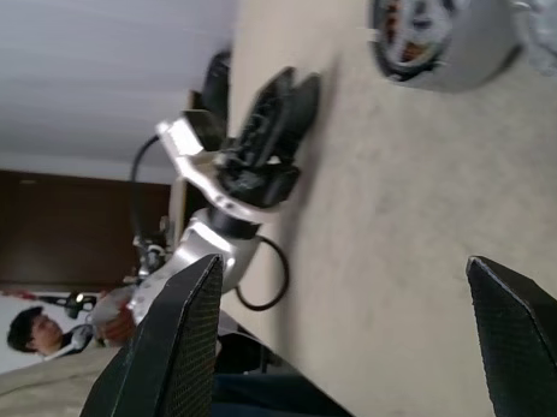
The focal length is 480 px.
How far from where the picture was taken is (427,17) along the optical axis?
0.573 ft

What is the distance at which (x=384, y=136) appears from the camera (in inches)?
10.66

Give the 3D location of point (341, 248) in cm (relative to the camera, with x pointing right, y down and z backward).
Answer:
(4.3, 2.7, -32.4)

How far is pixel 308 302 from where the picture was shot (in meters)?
0.379

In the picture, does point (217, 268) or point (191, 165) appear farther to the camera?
point (191, 165)

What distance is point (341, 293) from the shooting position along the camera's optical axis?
0.319 meters

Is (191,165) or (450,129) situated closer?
(450,129)

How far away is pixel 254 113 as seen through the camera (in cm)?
35.6

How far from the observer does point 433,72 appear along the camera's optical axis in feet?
0.573

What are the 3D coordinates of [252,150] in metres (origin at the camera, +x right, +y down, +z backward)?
(-0.019, -0.043, -0.352)

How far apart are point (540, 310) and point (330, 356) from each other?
26.6cm

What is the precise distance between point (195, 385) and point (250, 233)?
0.307 metres

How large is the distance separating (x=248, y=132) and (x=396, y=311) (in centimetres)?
17.6

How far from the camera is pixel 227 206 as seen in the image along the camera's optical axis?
1.183ft

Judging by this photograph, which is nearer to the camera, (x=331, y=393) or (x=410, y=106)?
(x=410, y=106)

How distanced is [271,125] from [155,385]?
0.291m

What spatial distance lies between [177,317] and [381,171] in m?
0.211

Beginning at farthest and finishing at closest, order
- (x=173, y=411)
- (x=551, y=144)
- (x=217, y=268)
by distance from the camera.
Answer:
(x=551, y=144)
(x=217, y=268)
(x=173, y=411)

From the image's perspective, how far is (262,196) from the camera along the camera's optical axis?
0.364 m

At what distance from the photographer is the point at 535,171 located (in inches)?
6.46

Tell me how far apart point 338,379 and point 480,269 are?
23.5 cm

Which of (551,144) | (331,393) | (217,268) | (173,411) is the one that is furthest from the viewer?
(331,393)

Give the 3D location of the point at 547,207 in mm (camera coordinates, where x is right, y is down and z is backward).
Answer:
(92, 0, -158)
